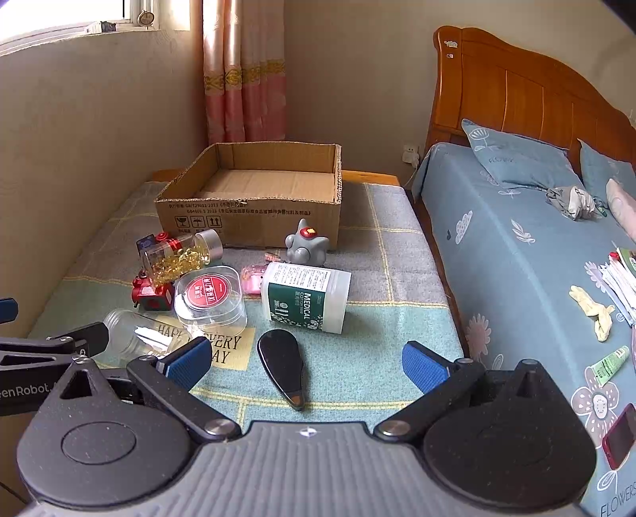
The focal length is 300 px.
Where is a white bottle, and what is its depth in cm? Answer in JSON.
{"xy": [308, 297], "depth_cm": 27.1}
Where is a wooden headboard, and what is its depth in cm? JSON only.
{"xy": [497, 85], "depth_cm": 97.5}
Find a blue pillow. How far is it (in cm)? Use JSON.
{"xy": [515, 160], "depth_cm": 94.0}
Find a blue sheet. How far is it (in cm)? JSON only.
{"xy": [513, 257], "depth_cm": 60.8}
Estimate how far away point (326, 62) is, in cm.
115.0
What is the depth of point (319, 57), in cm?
113.7
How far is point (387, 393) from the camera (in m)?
0.26
